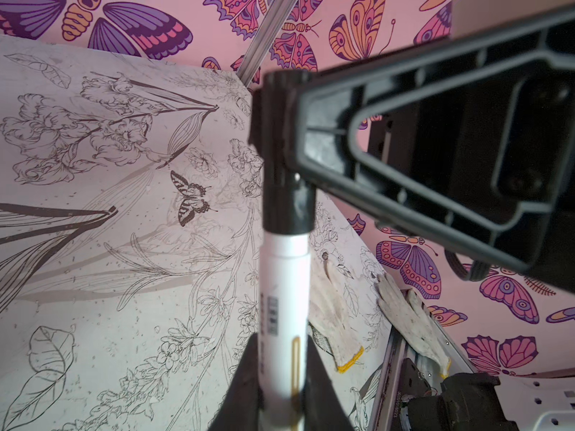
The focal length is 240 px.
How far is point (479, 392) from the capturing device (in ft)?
1.07

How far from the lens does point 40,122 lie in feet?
0.92

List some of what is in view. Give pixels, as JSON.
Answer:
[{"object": "black pen cap", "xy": [286, 193]}, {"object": "white pen", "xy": [286, 283]}]

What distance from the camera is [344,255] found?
55.0cm

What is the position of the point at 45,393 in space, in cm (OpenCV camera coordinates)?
(-19.0, 13.1, 18.6)

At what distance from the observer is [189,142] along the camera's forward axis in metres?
0.42

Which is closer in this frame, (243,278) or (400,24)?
(243,278)

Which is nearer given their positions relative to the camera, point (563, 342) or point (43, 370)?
point (43, 370)

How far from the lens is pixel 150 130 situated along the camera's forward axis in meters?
0.38

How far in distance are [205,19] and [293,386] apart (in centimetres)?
63.9

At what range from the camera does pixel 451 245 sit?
0.222 ft

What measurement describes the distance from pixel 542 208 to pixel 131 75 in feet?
1.78

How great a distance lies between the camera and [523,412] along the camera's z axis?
29.4cm

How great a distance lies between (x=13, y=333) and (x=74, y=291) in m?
0.05

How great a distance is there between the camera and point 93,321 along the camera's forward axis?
0.738ft

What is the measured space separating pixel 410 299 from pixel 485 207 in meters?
0.63

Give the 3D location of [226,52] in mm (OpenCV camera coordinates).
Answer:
(-157, -392, 608)

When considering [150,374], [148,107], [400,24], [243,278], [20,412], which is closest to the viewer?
[20,412]
